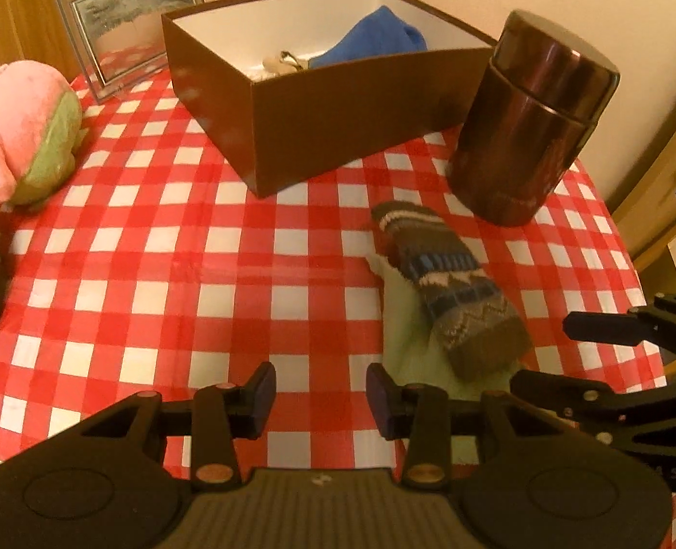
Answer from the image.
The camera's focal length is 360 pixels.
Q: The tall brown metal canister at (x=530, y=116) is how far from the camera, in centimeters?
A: 23.6 centimeters
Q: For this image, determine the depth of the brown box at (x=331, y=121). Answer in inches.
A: 11.3 inches
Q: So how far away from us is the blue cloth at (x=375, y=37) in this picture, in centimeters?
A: 40.3 centimeters
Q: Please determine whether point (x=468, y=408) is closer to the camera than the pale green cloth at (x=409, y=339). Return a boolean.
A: true
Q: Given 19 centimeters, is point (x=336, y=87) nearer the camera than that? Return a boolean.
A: false
